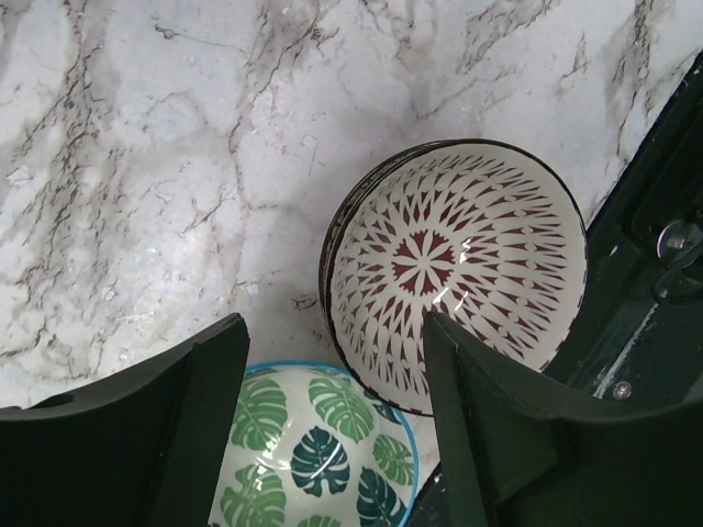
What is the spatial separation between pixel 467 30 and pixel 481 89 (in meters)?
0.03

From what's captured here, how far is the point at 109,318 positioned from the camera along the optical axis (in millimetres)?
223

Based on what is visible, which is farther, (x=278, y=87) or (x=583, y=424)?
(x=278, y=87)

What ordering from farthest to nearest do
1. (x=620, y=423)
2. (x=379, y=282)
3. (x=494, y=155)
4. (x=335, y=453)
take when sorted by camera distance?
1. (x=335, y=453)
2. (x=379, y=282)
3. (x=494, y=155)
4. (x=620, y=423)

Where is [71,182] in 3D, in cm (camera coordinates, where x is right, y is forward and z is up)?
(-13.9, 20.9, 4.3)

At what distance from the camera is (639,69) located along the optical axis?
24.0cm

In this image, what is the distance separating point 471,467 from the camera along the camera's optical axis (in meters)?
0.09

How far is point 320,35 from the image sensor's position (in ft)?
0.70

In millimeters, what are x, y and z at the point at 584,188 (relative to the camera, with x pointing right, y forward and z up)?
(133, 247, 47)

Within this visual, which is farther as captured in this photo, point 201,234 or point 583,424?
point 201,234

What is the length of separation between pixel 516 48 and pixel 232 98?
0.15 meters

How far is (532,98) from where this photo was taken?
0.767ft

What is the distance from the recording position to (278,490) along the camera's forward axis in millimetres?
239

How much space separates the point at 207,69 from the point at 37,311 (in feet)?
0.49

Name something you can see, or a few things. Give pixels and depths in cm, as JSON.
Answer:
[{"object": "lattice bowl", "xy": [456, 269], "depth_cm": 21.8}, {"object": "leaf bowl", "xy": [313, 445], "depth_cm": 24.1}, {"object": "black rail", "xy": [656, 267], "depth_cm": 26.1}]

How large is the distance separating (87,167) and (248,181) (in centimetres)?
7.8

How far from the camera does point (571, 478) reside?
5.5cm

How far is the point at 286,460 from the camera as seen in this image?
0.24 m
